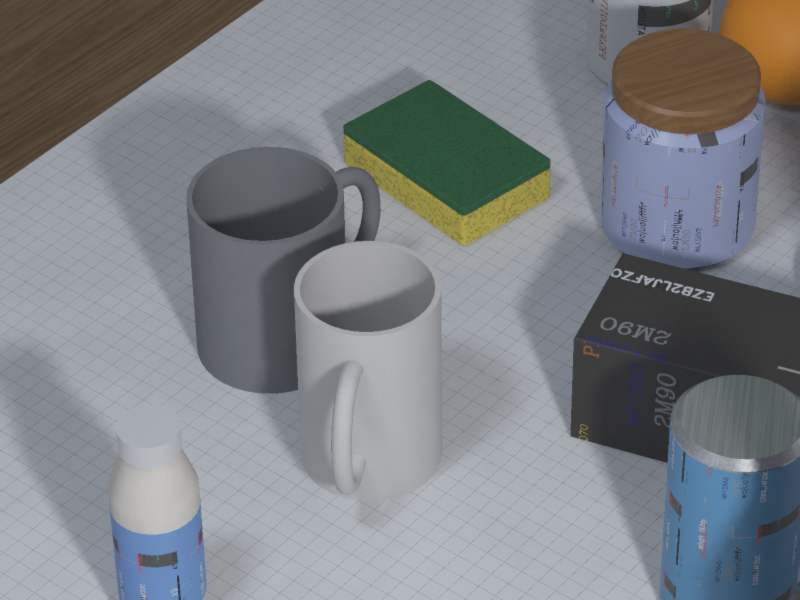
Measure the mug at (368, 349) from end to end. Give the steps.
True span ≈ 13.2 cm
Opposite edges: (368, 241), (368, 500)
Apparent span = 500 - 241 = 259 px
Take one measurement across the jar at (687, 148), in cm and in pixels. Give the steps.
True span ≈ 8.5 cm
Opposite edges: (603, 145), (760, 151)
Apparent span = √((760 - 603)² + (151 - 145)²) = 157 px
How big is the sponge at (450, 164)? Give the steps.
True span ≈ 10.9 cm
Opposite edges: (369, 111), (521, 212)
Apparent span = √((521 - 369)² + (212 - 111)²) = 182 px
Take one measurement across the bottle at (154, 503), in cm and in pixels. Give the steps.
True span ≈ 4.2 cm
Opposite edges: (110, 507), (199, 500)
Apparent span = √((199 - 110)² + (507 - 500)²) = 89 px
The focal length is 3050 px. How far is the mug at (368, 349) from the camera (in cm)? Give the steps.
Distance from the camera = focal length × true span / apparent span = 3050 × 13.2 / 259 = 155.4 cm
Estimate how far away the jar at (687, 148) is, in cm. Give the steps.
Distance from the camera = focal length × true span / apparent span = 3050 × 8.5 / 157 = 165.1 cm
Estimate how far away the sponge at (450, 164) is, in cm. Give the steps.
Distance from the camera = focal length × true span / apparent span = 3050 × 10.9 / 182 = 182.7 cm
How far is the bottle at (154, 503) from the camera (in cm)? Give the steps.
Distance from the camera = focal length × true span / apparent span = 3050 × 4.2 / 89 = 143.9 cm
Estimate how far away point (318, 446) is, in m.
1.537
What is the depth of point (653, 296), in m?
1.561
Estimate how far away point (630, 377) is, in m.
1.538
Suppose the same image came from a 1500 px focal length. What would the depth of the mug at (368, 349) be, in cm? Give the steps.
Distance from the camera = focal length × true span / apparent span = 1500 × 13.2 / 259 = 76.4 cm
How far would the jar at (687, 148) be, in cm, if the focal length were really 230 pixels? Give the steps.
Distance from the camera = focal length × true span / apparent span = 230 × 8.5 / 157 = 12.5 cm
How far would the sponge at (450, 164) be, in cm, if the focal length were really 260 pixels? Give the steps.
Distance from the camera = focal length × true span / apparent span = 260 × 10.9 / 182 = 15.6 cm
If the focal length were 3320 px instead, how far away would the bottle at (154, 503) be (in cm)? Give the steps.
Distance from the camera = focal length × true span / apparent span = 3320 × 4.2 / 89 = 156.7 cm
